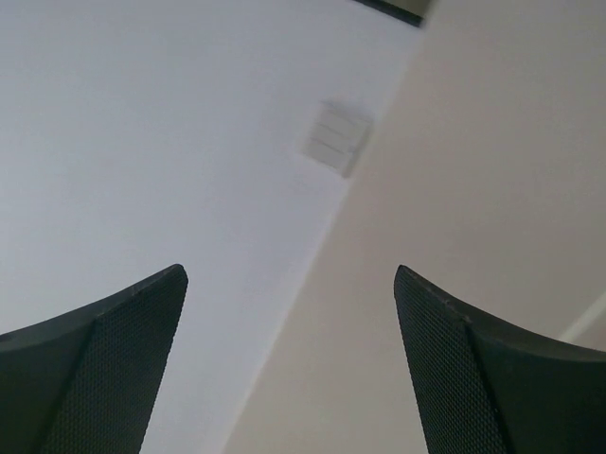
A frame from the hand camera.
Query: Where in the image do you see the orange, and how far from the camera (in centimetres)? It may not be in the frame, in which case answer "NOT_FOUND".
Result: NOT_FOUND
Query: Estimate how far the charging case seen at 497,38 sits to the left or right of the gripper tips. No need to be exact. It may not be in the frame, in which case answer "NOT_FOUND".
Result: NOT_FOUND
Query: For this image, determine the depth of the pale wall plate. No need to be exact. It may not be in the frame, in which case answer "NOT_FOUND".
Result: 53 centimetres
